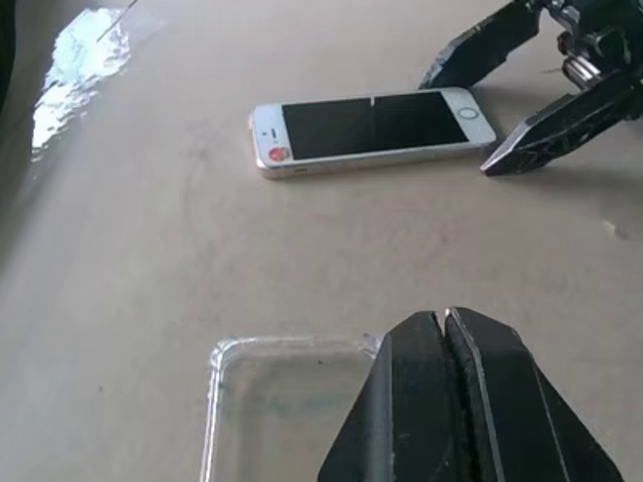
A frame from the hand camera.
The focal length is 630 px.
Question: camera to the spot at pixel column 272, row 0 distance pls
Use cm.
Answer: 41.3 centimeters.

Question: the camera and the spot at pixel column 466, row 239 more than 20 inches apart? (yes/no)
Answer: No.

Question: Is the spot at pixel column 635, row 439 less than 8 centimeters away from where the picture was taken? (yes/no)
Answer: No.

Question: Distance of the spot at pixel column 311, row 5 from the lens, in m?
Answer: 0.410 meters.

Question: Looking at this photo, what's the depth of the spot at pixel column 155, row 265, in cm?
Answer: 24.9 centimeters.

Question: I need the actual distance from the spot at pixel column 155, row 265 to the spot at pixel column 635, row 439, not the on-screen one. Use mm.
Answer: 182 millimeters.

